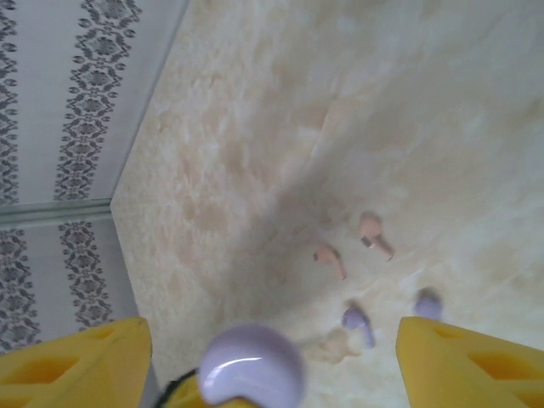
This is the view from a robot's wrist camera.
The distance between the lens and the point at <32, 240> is 28.3 inches.
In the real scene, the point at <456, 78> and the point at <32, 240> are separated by 32.8 inches, point to point.
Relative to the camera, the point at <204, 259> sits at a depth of 17.7 inches.
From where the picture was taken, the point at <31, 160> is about 24.0 inches away.
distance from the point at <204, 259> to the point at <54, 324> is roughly 17.5 inches
